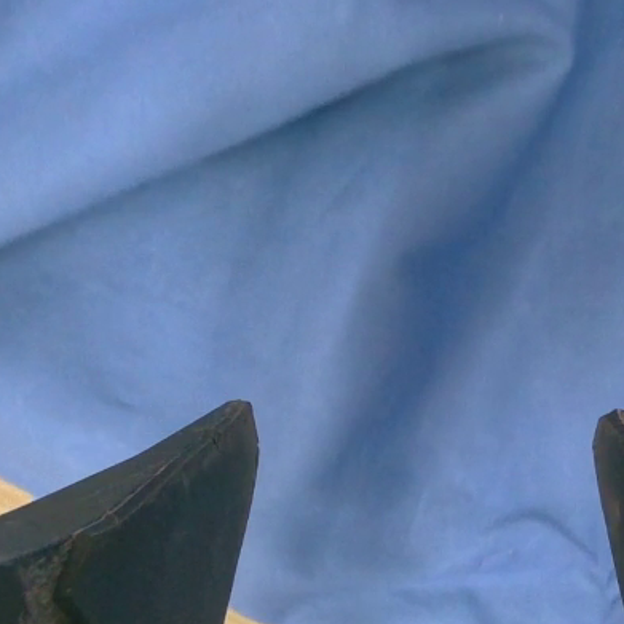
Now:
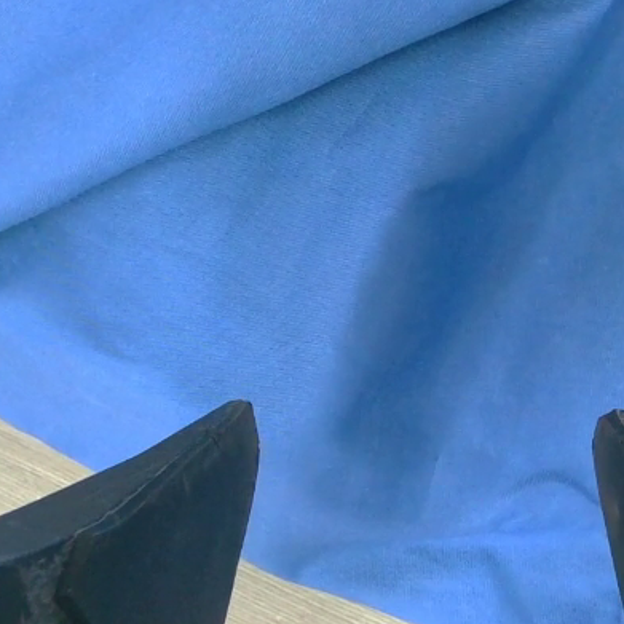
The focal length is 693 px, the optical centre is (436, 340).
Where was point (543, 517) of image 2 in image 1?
[525, 559]
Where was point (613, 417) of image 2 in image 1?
on the gripper
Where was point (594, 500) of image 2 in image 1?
[572, 536]
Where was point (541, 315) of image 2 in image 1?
[523, 363]
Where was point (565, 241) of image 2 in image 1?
[546, 292]
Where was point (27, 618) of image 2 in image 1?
on the gripper
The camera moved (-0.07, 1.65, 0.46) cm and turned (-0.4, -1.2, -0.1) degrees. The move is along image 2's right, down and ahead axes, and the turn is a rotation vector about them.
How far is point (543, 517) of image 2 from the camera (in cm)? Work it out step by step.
Same point in image 1: (525, 559)
Lens distortion: small
Without the rotation = (525, 559) rotated by (0.4, 1.2, 0.1) degrees = (539, 554)
Shift in y = 554 - 517 = 37 px
Pixels from centre = 554 - 340 = 214 px
Depth = (focal length * move down - pixels from centre * move ahead) / shift = (693 * 1.65 - 214 * 0.46) / 37 = (1143.45 - 98.44) / 37 = 1045.01 / 37 = 28.2 cm
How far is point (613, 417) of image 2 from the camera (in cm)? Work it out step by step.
Same point in image 1: it moves with the camera, so can't triangulate
Estimated depth ≈ 13.6 cm
